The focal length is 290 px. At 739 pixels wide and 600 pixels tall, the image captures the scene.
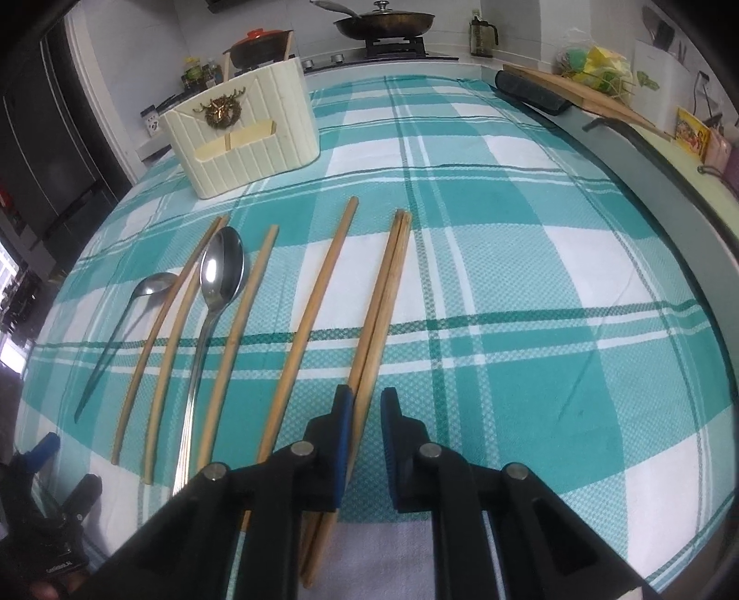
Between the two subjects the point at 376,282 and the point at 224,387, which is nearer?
the point at 224,387

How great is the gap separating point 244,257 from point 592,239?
0.890ft

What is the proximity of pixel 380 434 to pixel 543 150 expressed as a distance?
35.1cm

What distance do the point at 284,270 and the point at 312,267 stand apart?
0.79 inches

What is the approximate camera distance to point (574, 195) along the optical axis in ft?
0.630

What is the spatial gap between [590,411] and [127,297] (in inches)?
14.47

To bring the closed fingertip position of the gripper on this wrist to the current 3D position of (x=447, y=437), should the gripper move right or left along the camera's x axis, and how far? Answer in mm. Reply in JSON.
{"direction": "right", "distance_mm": 35}

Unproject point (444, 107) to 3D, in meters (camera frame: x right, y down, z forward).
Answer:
(0.127, -0.340, 0.348)

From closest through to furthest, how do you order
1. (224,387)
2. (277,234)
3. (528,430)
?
1. (528,430)
2. (224,387)
3. (277,234)

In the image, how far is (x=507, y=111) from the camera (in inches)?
13.16

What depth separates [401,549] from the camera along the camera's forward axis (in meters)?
0.088

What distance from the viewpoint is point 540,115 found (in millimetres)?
324

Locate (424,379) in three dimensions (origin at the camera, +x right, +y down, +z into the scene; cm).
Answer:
(2.8, 2.8, 13.0)

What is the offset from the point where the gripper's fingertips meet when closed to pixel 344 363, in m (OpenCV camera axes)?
(-0.011, -0.014, 0.011)

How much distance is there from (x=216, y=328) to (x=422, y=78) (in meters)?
0.708

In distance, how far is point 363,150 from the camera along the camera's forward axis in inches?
10.78

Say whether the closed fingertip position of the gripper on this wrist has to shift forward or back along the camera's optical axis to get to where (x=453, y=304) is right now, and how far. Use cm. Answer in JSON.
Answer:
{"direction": "forward", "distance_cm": 2.1}

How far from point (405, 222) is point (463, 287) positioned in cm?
6.7

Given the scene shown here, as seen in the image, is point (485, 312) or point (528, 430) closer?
point (528, 430)

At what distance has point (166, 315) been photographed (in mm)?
178

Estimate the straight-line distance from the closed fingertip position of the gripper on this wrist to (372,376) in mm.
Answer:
10

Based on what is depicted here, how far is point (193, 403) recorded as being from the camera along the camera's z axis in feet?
0.450

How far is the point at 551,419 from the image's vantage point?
0.107m

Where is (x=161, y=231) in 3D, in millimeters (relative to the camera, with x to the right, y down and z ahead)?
(-242, -105, 263)

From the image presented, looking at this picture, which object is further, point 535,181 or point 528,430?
point 535,181

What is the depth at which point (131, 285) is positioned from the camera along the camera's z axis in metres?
0.216

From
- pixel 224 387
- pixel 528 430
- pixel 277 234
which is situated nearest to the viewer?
pixel 528 430
